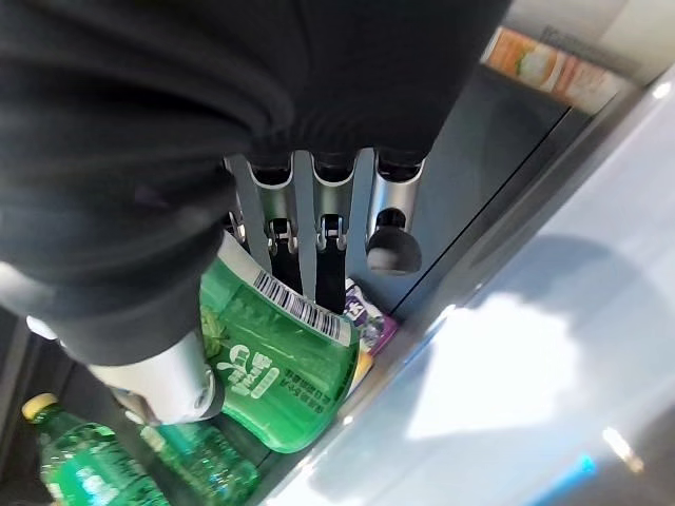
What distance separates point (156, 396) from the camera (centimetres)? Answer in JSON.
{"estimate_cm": 8.3}
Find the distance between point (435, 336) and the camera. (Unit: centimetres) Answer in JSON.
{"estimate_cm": 12.2}
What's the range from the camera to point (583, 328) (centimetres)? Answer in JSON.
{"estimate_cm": 11.1}
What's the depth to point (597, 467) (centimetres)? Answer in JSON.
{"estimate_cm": 11.8}
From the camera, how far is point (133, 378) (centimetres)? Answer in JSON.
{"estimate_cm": 7.6}
